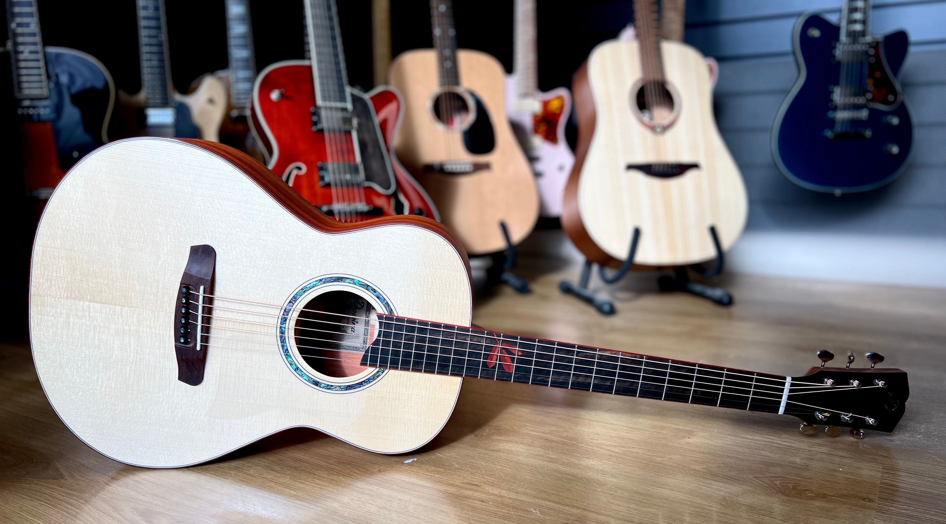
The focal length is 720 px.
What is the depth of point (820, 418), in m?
0.845
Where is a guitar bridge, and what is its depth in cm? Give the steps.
Pixel: (193, 314)
Edges: (187, 382), (200, 246)
Size in the image = √((200 - 187)² + (382 - 246)²) = 137 px
True size ≈ 14.6 cm
Depth = focal length · true size / size in the image = 720 · 14.6 / 137 = 76.7 cm
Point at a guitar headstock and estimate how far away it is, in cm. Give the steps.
Pixel: (849, 396)
Edges: (789, 396), (909, 395)
Size in the image = √((909 - 789)² + (396 - 395)²) = 120 px
True size ≈ 14.0 cm
Depth = focal length · true size / size in the image = 720 · 14.0 / 120 = 84.0 cm
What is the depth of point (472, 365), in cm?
79.4
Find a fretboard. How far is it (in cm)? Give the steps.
Pixel: (566, 364)
Edges: (376, 341), (785, 394)
Size in the image = √((785 - 376)² + (394 - 341)²) = 412 px
True size ≈ 46.0 cm
Depth = focal length · true size / size in the image = 720 · 46.0 / 412 = 80.4 cm
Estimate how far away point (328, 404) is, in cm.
79.4
